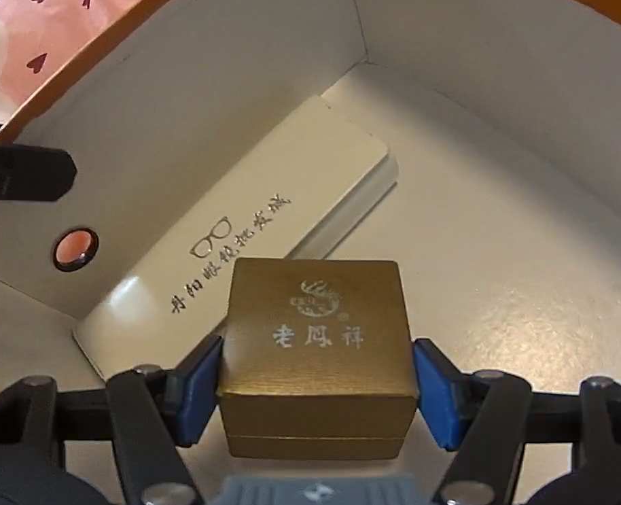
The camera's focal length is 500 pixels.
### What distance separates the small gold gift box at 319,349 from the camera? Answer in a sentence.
The depth of the small gold gift box at 319,349 is 5.4 inches.

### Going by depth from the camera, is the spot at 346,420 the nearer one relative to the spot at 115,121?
Yes

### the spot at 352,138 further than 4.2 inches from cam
Yes

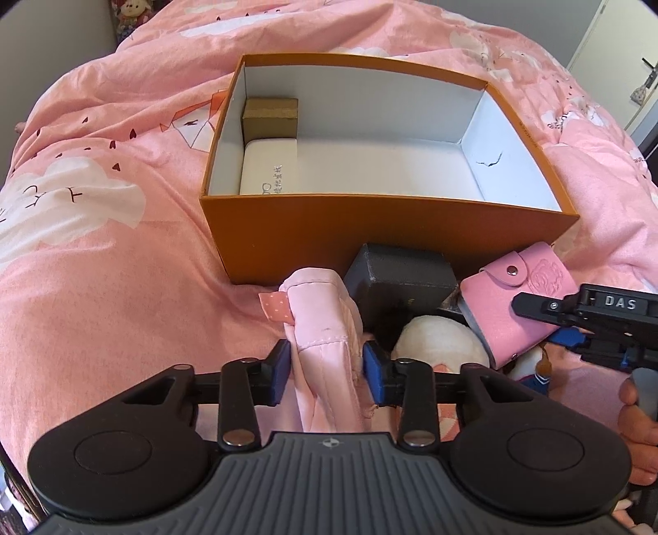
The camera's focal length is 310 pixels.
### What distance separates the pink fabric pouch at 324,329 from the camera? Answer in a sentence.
The depth of the pink fabric pouch at 324,329 is 5.9 inches.

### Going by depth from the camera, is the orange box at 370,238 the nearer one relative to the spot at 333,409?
No

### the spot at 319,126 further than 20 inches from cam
No

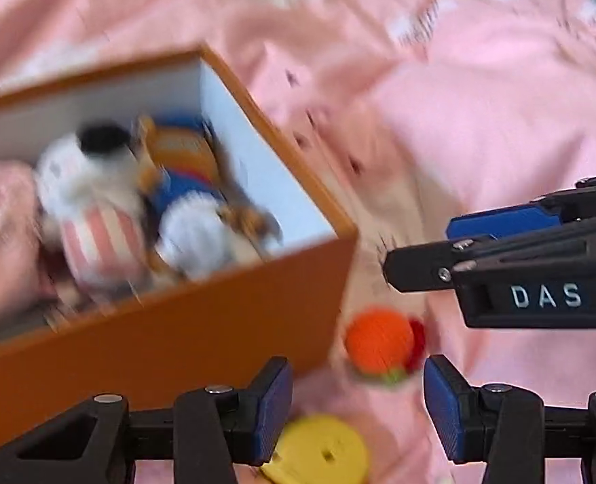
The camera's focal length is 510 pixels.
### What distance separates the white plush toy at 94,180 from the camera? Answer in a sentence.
The depth of the white plush toy at 94,180 is 11.9 inches.

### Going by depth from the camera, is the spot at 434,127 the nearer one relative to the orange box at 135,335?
No

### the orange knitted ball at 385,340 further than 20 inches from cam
No

